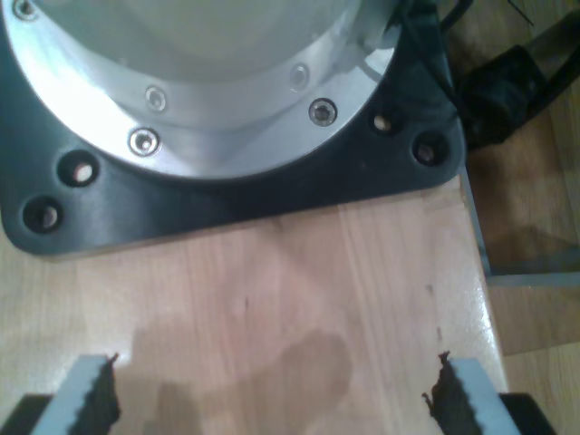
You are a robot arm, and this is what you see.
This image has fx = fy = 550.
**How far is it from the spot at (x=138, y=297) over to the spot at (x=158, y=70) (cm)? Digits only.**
9.6

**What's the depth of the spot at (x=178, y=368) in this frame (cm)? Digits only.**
17.3

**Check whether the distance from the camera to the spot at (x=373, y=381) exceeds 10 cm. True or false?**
True

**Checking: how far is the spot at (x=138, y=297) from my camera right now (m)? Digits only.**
0.174

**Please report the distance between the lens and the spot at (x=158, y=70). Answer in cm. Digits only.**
9.7

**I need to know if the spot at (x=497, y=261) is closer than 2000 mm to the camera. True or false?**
True

